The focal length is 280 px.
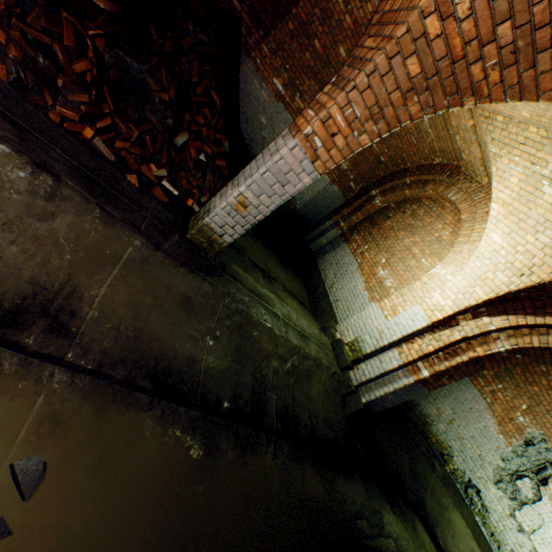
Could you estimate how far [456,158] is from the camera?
20.3ft

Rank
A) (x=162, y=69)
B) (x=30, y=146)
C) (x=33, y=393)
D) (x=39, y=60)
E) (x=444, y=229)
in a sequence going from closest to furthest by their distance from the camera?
(x=33, y=393), (x=30, y=146), (x=39, y=60), (x=162, y=69), (x=444, y=229)

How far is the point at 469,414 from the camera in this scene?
648 centimetres

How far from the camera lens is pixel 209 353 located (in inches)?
126

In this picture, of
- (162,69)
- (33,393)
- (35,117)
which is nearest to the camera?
(33,393)

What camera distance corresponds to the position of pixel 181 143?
5.01 metres

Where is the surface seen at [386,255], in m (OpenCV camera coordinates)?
(2.82, -0.51, 7.01)

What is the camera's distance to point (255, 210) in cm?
304

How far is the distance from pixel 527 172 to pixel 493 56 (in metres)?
2.82

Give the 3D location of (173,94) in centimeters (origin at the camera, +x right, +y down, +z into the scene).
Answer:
(-159, -282, 428)

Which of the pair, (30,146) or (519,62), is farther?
(30,146)

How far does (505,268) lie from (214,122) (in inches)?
230

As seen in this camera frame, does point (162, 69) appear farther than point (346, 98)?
Yes

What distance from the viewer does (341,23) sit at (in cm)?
545

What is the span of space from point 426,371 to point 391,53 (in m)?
4.58

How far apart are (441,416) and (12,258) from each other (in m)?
8.31

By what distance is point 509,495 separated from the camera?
6.37 meters

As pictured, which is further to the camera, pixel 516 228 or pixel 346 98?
pixel 516 228

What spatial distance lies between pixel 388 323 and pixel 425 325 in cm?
67

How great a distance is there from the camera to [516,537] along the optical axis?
6168 mm

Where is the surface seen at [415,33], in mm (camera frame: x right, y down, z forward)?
(1029, -1794, 2039)

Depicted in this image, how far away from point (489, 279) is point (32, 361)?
19.0ft

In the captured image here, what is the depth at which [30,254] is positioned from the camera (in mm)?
2191
